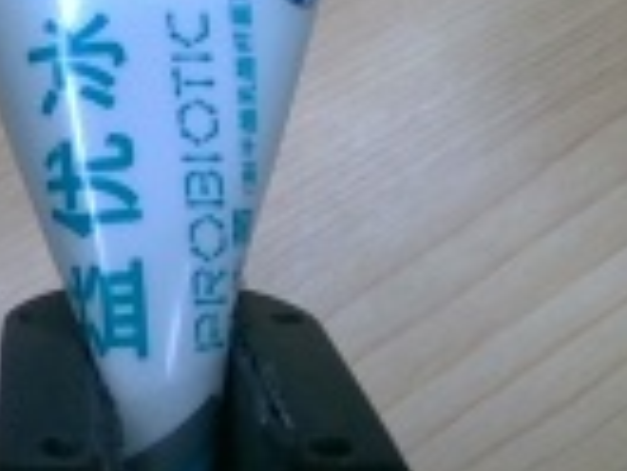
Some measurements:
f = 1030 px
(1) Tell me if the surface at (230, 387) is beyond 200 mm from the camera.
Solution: no
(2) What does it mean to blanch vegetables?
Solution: Boil briefly, then cool in ice water.
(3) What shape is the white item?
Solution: It tapers, getting narrower toward the bottom of the picture.
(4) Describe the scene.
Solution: A white item with teal Chinese characters and the word PROBIOTIC is between two black gripper fingers. Behind it is a light surface with a wood-grain pattern. The picture is slightly blurry.
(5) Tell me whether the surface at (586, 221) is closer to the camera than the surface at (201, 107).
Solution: no
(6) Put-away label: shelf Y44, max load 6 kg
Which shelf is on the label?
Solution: The label says shelf Y44.
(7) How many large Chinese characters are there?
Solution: There are three large Chinese characters.
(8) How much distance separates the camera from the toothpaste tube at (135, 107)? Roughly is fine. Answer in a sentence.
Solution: The depth is 82 mm.
